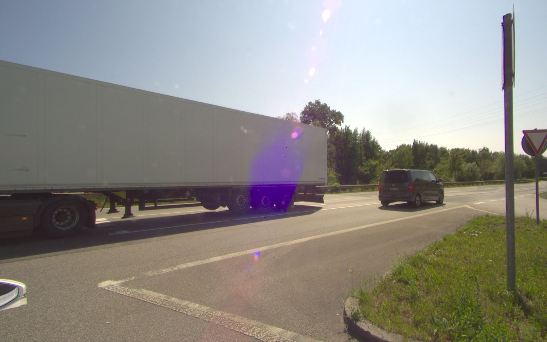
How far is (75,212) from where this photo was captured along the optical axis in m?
7.56

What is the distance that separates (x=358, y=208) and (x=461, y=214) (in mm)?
4291

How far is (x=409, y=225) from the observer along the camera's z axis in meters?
9.00

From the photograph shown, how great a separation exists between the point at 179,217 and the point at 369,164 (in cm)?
4680

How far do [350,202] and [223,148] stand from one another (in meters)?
10.0

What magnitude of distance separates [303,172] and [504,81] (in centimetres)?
1028

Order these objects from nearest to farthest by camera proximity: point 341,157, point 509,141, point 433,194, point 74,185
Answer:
point 509,141, point 74,185, point 433,194, point 341,157

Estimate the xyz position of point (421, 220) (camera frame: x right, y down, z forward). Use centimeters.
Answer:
(537, 154, 1017)

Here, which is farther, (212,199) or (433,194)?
(433,194)

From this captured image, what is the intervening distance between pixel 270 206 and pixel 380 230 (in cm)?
513

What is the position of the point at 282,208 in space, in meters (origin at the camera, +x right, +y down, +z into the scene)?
(0.39, 1.42, 12.67)

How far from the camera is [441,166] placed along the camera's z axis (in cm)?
6945

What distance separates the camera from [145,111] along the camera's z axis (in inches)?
330

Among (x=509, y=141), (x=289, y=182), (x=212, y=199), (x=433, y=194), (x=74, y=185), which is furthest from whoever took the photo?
(x=433, y=194)

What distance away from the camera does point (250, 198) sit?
1132 centimetres

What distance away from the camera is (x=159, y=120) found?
8.68 meters

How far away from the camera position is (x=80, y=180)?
7.46m

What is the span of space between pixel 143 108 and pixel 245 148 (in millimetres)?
3956

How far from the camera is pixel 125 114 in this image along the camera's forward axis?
8006 millimetres

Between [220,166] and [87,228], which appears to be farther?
[220,166]

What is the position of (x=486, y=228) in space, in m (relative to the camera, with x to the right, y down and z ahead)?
(5.77, 1.36, 7.60)

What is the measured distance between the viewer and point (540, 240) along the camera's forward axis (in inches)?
253

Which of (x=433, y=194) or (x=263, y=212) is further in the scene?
(x=433, y=194)
